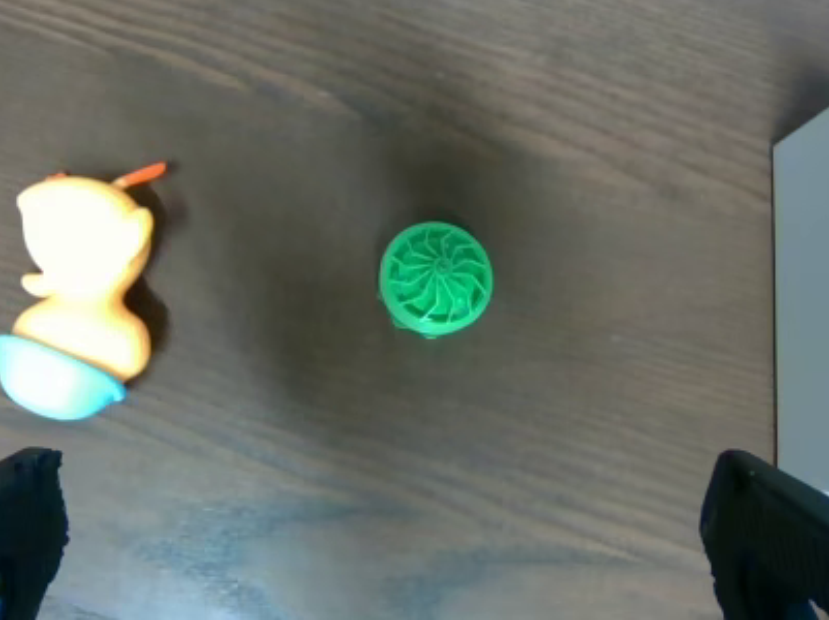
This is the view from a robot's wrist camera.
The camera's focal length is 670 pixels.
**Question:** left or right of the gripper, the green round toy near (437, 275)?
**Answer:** right

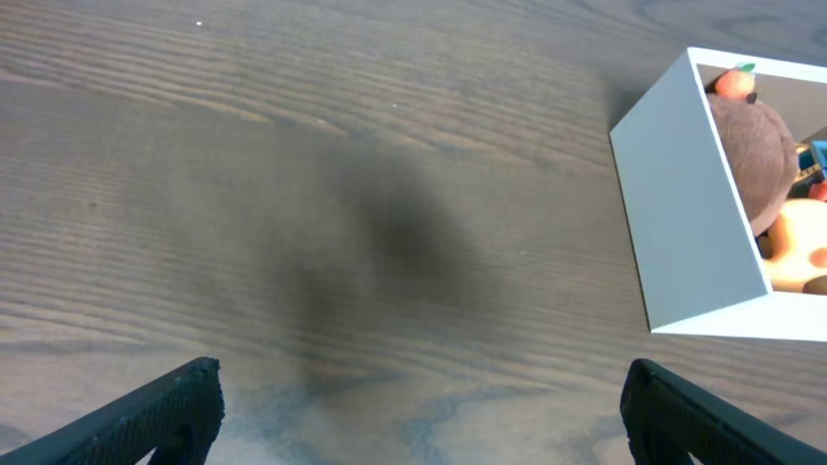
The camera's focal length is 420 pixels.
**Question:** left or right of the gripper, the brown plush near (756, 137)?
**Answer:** right

